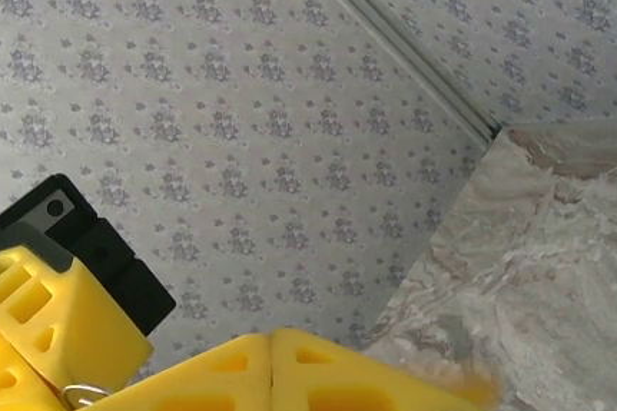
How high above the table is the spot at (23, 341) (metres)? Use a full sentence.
Measured up from the table, the spot at (23, 341) is at 0.488 m.

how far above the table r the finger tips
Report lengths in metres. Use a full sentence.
The tool tip's height over the table is 0.462 m.

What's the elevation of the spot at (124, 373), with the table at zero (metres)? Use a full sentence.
Relative to the table, the height of the spot at (124, 373) is 0.464 m.

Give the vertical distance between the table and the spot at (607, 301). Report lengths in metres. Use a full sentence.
Measured up from the table, the spot at (607, 301) is at 0.000 m.

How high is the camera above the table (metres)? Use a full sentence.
The camera is 0.510 m above the table.

